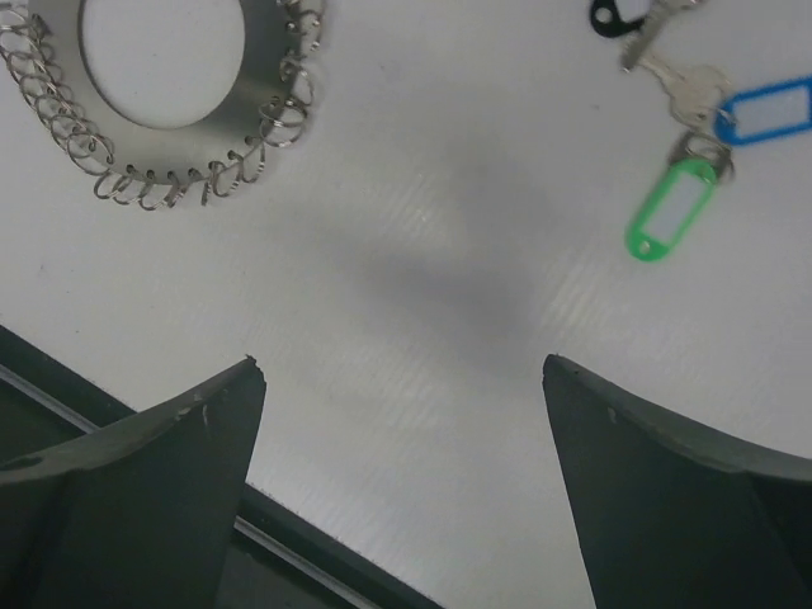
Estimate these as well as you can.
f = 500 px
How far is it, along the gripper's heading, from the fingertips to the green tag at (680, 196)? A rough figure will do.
97 mm
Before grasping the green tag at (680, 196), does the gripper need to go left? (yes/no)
No
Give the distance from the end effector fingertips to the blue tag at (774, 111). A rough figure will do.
198 mm
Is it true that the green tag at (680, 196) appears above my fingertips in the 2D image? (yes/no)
Yes
